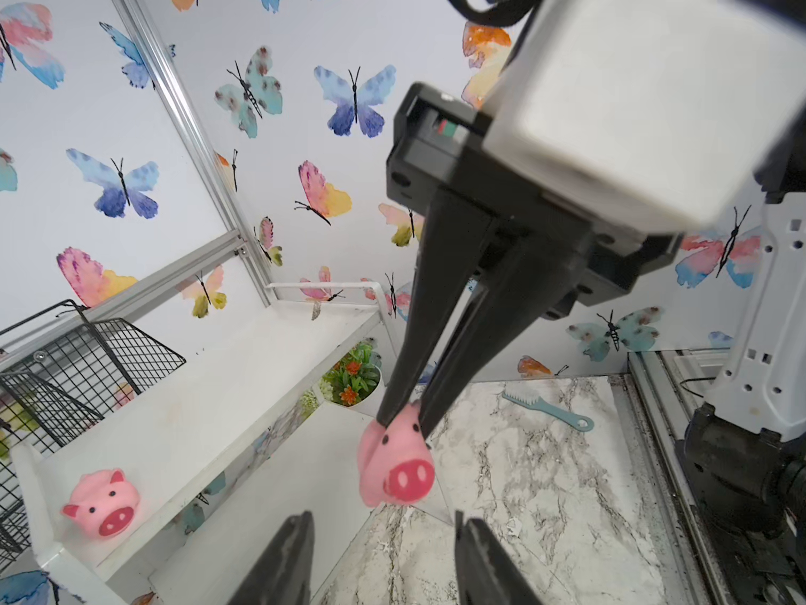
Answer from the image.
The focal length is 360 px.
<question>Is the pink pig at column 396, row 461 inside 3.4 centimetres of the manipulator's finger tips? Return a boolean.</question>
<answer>true</answer>
